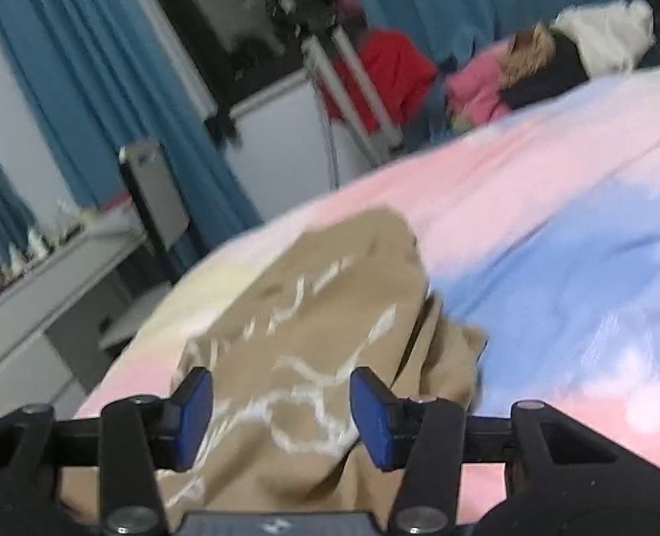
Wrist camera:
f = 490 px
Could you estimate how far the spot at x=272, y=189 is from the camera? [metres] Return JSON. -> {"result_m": 1.95}
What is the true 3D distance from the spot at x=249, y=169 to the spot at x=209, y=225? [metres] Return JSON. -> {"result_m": 0.28}
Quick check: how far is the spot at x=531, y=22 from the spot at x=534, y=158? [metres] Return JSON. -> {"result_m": 1.26}
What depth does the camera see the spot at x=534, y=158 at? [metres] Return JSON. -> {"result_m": 0.52}
